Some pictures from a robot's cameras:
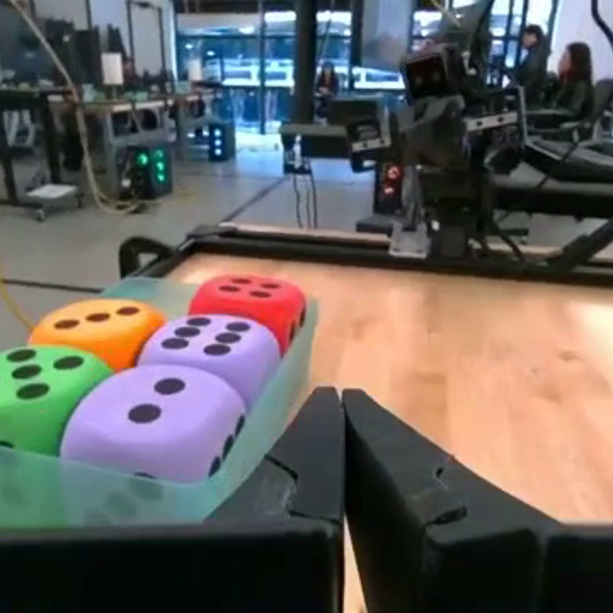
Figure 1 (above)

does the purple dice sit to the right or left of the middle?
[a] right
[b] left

[b]

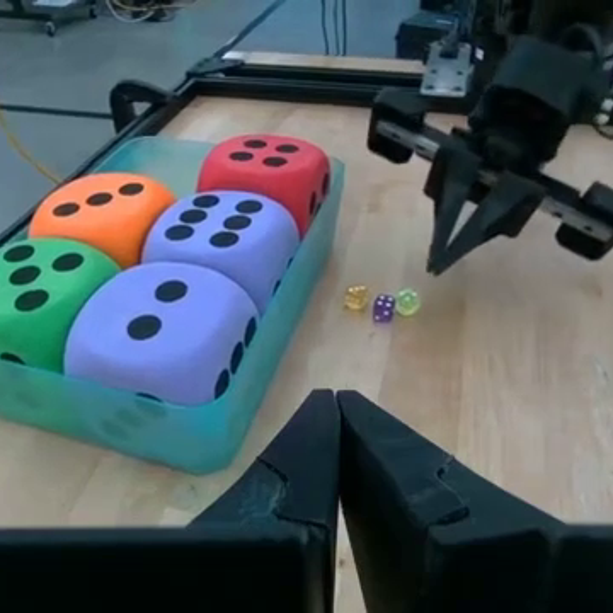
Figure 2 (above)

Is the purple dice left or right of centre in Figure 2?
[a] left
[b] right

[a]

